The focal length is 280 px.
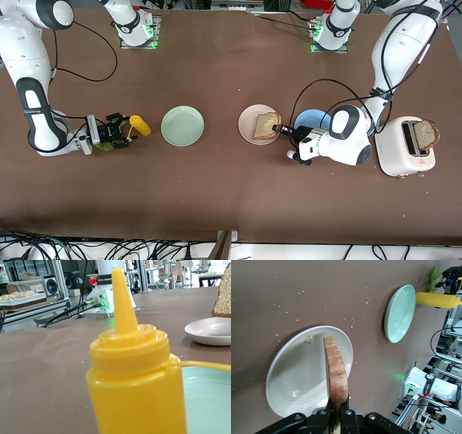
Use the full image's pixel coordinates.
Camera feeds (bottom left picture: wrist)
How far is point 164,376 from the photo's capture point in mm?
122

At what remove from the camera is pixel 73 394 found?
18.25 inches

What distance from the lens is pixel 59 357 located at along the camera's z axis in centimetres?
67.8

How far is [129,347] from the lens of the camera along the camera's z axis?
0.124m

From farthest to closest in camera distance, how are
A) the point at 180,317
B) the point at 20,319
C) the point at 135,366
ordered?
1. the point at 20,319
2. the point at 180,317
3. the point at 135,366

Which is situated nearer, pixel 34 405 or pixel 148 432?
pixel 148 432

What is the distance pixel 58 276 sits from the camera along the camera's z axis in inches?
86.11

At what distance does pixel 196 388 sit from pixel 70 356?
36.4cm

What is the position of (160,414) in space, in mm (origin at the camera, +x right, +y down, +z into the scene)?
(20, 31, 125)

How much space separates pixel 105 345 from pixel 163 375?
1.14 inches

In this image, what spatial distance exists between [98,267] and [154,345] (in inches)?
41.92

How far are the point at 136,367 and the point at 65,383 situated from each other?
0.411 metres

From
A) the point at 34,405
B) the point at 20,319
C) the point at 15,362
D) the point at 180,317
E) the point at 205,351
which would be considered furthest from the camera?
the point at 20,319

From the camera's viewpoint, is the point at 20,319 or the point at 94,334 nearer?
the point at 94,334

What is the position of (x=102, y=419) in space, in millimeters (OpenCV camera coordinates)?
(-6, 34, 135)

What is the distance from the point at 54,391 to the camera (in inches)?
19.22

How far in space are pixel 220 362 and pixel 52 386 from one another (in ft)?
0.981

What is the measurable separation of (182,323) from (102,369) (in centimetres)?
72.9

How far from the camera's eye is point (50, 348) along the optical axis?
0.775 metres

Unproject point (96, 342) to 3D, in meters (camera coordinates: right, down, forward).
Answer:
(-0.008, -0.002, 0.136)

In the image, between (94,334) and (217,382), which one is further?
(94,334)

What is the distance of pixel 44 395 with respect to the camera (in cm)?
47.8

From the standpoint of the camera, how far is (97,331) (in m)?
0.891
